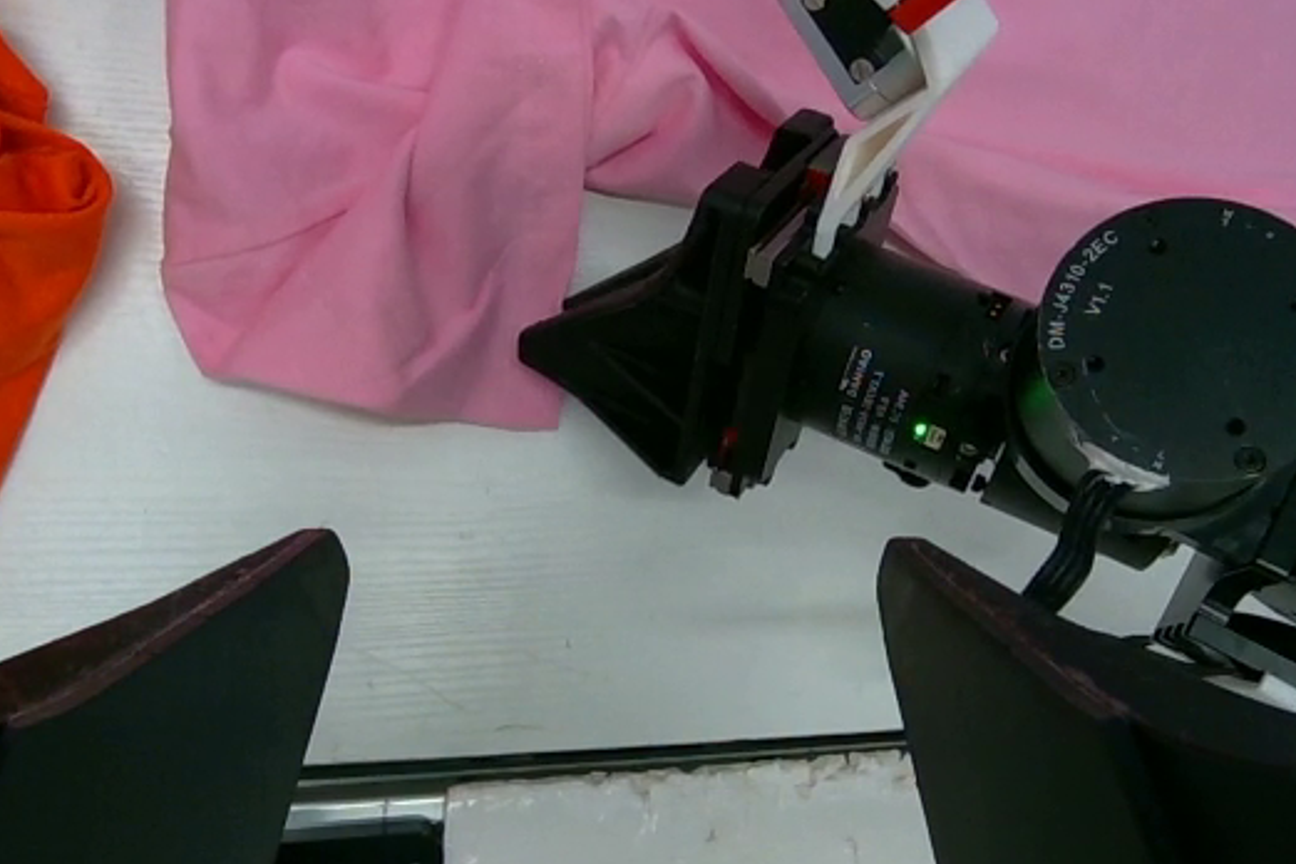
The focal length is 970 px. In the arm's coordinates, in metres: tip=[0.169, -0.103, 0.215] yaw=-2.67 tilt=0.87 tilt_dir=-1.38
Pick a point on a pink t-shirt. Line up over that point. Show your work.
Pink t-shirt: at (435, 36)
Where the gripper would land: (454, 456)
Error right in the image ≈ -0.007 m
Error up in the image ≈ 0.145 m
Image right, in the arm's axes = (cos(yaw), sin(yaw)) = (cos(-2.67), sin(-2.67)) = (-0.891, -0.454)
Image up, in the arm's axes = (-sin(yaw), cos(yaw)) = (0.454, -0.891)
Move = error right × image right + error up × image up = -0.007 × (-0.891, -0.454) + 0.145 × (0.454, -0.891) = (0.072, -0.126) m
Target = tip + move = (0.169, -0.103) + (0.072, -0.126) = (0.241, -0.229) m
Distance to move = √(0.072² + (-0.126)²) = 0.145 m
Already lined up (within 0.02 m)? 0.145 ≥ 0.02, so no
